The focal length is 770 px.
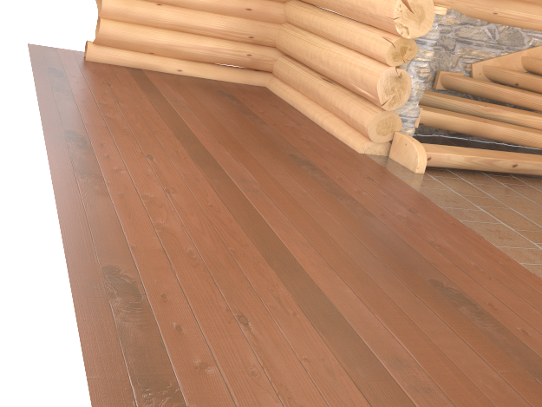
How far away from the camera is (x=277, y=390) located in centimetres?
313

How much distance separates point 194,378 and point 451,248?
272cm

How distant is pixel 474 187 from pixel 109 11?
16.2 ft

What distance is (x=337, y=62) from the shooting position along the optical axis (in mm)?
8240

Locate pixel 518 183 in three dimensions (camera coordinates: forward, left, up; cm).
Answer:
(766, -249, 20)

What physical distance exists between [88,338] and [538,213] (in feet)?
15.2

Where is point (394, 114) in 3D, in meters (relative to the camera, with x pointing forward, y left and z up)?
(7.53, -1.21, 0.87)

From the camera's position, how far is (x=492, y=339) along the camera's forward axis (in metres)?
3.98

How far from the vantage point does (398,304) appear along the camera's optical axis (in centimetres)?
419

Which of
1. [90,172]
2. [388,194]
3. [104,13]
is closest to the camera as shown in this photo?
[90,172]

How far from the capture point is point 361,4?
7.74 m

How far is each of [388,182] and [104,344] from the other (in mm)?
3950

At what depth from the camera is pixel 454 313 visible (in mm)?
4214

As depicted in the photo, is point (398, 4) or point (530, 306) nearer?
point (530, 306)

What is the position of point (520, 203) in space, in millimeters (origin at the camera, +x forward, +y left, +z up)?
(6894, -2269, 1)

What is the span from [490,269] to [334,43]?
4.31 m

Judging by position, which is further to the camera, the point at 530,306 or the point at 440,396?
the point at 530,306

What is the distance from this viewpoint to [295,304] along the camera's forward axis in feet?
13.0

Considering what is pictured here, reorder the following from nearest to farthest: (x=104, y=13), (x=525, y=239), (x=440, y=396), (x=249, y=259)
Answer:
(x=440, y=396) → (x=249, y=259) → (x=525, y=239) → (x=104, y=13)

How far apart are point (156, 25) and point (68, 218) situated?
564cm

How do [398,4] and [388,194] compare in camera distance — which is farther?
[398,4]

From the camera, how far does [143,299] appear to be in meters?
3.69

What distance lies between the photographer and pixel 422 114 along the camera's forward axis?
784 cm
